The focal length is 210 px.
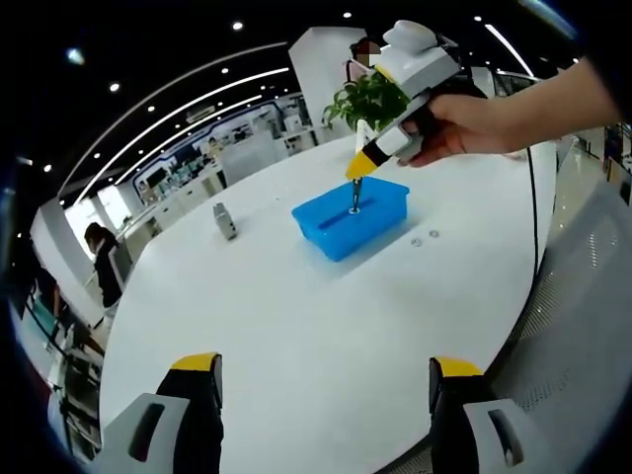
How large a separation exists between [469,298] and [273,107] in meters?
5.42

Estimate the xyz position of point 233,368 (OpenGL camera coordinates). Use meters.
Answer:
(-0.115, -0.139, -0.209)

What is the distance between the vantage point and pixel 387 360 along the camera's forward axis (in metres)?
0.18

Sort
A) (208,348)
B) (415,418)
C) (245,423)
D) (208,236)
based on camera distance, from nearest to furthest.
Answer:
(415,418) → (245,423) → (208,348) → (208,236)

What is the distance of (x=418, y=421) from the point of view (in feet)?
0.40

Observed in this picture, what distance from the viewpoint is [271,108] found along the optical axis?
3.96 m

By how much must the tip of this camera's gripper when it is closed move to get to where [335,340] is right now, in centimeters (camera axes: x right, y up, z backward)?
(0.5, -3.3, -9.6)

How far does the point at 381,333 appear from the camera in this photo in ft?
0.66

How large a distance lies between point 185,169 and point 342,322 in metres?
5.55

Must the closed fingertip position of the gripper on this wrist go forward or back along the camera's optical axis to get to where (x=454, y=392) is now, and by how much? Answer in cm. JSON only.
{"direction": "back", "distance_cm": 5.5}

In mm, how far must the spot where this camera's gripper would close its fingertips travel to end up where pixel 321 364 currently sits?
95

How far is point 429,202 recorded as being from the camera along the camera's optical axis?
0.36 metres

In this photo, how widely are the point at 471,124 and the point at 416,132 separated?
0.189 feet

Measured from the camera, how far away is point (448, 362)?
3.32 inches

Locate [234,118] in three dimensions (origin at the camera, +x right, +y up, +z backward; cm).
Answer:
(-223.1, 329.4, -383.1)

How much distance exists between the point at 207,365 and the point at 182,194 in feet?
9.00

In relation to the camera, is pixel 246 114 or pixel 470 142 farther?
pixel 246 114

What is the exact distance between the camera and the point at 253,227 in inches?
18.69

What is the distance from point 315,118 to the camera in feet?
10.06

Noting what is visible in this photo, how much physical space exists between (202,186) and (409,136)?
2.66m

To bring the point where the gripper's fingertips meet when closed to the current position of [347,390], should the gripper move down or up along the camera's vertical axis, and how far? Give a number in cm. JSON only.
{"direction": "down", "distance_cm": 6.8}

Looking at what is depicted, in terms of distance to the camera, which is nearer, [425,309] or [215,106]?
[425,309]

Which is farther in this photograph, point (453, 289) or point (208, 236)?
point (208, 236)

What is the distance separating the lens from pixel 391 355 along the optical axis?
18.1 centimetres

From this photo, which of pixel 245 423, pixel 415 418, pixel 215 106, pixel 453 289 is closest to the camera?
pixel 415 418

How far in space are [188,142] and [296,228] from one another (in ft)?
17.69

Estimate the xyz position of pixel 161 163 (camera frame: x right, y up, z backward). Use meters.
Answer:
(-4.093, 2.268, -3.535)
